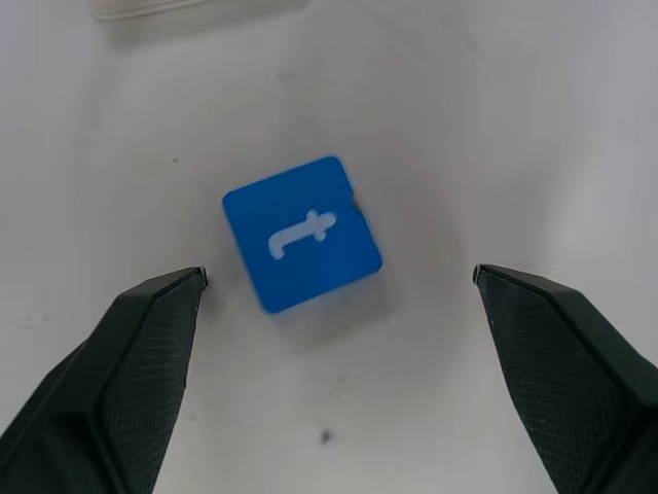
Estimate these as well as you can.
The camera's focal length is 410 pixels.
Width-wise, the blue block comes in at 0.03 metres.
